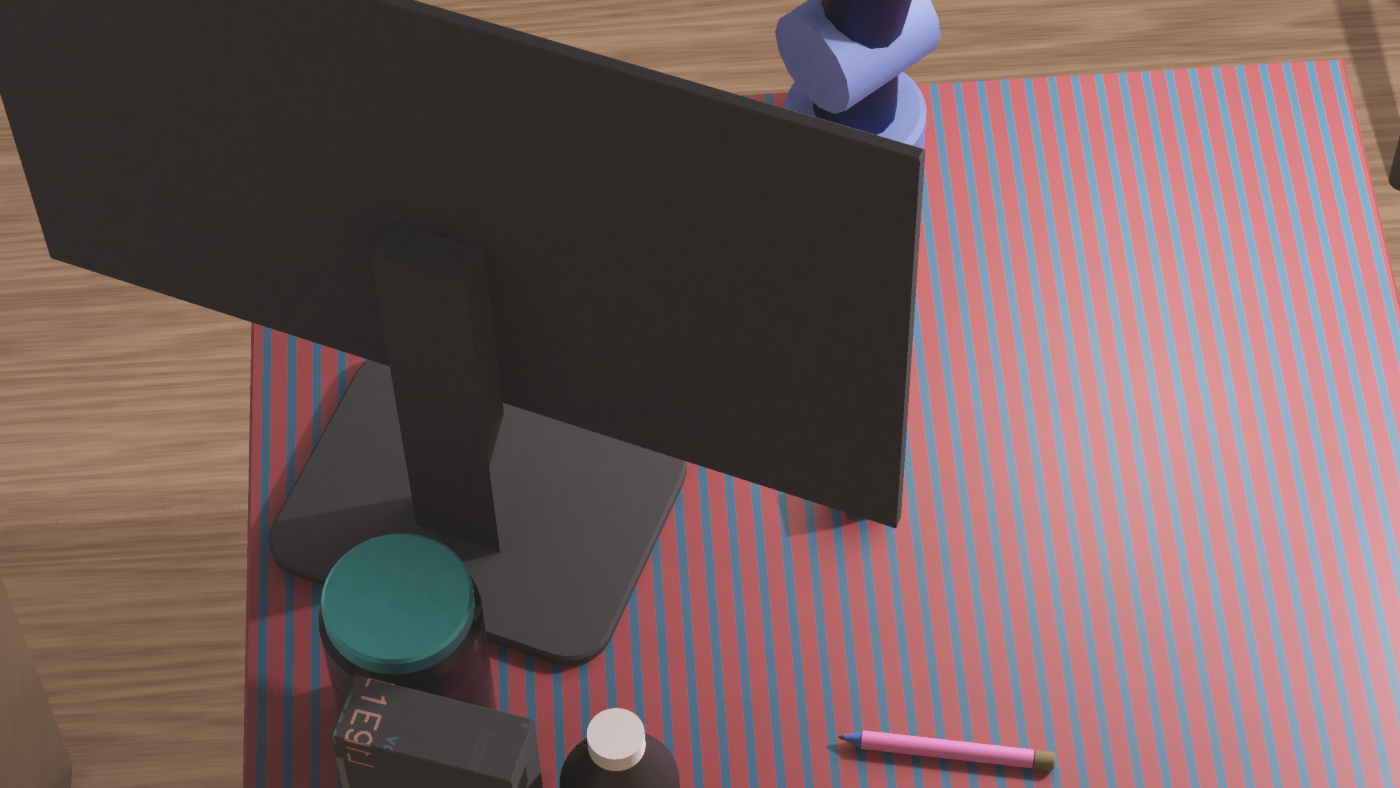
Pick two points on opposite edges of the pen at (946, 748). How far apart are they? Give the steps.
Real span: about 12.4 cm
Endpoints: (838, 736), (1054, 761)
Apparent span = sqrt((1054 - 838)^2 + (761 - 736)^2) = 217 px
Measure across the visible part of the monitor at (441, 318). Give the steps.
Real span: about 53.0 cm
Endpoints: (33, 200), (904, 454)
Apparent span = sqrt((904 - 33)^2 + (454 - 200)^2) = 907 px
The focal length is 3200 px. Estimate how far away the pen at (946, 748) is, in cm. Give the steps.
Depth = focal length * real span / apparent span = 3200 * 12.4 / 217 = 182.9 cm
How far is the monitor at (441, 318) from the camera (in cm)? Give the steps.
Depth = focal length * real span / apparent span = 3200 * 53.0 / 907 = 187.0 cm
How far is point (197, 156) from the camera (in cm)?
174.0
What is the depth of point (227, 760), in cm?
284.7
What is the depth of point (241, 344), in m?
3.10
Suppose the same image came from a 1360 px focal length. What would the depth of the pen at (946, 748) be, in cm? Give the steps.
Depth = focal length * real span / apparent span = 1360 * 12.4 / 217 = 77.7 cm
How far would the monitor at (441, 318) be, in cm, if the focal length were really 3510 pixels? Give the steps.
Depth = focal length * real span / apparent span = 3510 * 53.0 / 907 = 205.1 cm
